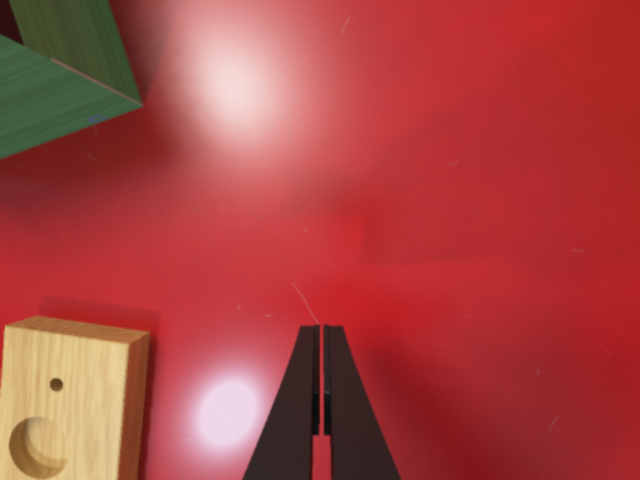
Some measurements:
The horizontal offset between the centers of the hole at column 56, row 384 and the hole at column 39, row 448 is 2.6cm.
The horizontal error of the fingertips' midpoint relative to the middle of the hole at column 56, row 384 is 10.4cm.
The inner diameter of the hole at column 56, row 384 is 0.5cm.
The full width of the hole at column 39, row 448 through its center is 2.4cm.
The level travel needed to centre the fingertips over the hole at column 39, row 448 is 11.9cm.
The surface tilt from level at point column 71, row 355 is 0°.
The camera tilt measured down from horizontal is 84°.
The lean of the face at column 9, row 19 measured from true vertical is 0°.
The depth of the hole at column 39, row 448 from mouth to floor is 0.7cm.
